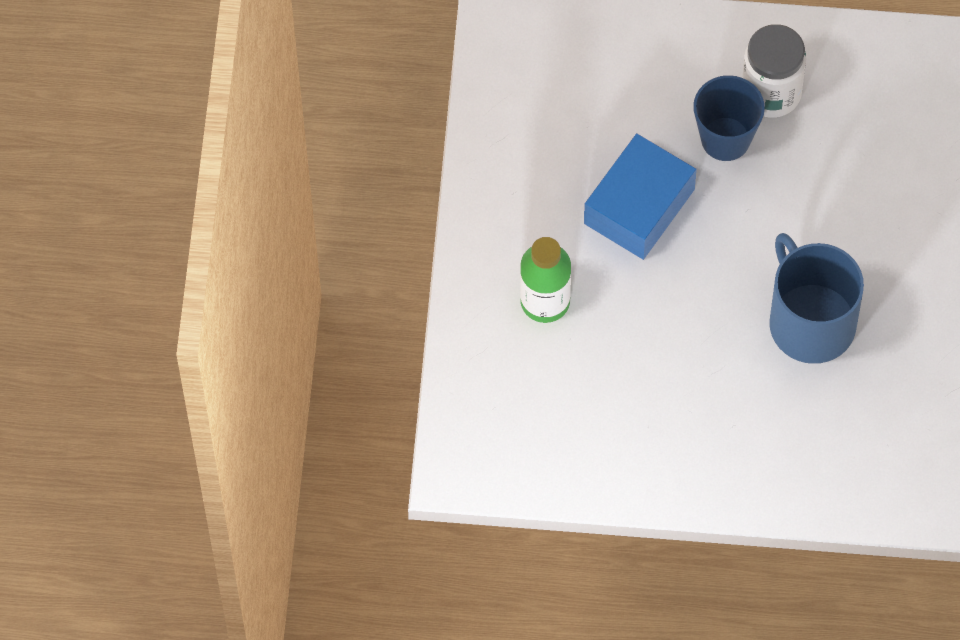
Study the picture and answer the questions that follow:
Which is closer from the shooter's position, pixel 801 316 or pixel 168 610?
pixel 801 316

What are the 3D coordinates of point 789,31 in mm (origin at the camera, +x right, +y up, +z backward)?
(325, 303, -4496)

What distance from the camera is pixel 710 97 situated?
4525 mm

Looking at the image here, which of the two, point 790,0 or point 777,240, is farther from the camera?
point 790,0

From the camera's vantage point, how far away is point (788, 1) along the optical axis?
563.6 cm

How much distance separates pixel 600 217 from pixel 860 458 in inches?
14.60

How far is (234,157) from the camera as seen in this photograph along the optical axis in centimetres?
424.9

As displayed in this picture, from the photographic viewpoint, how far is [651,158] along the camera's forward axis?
14.743ft

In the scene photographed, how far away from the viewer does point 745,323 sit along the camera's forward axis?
4.474 meters

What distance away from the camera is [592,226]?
4512mm

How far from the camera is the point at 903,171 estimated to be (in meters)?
4.543

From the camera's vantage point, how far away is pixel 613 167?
449.0cm

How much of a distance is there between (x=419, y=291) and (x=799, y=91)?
104.0 centimetres

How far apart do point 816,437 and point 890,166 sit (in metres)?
0.322

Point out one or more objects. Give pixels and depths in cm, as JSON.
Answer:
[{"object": "box", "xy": [639, 196], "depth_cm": 447.6}, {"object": "bottle", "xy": [545, 281], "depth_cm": 439.0}]

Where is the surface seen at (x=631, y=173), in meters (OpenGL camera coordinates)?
(0.159, 0.153, -4.487)

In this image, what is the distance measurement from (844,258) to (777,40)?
0.836ft
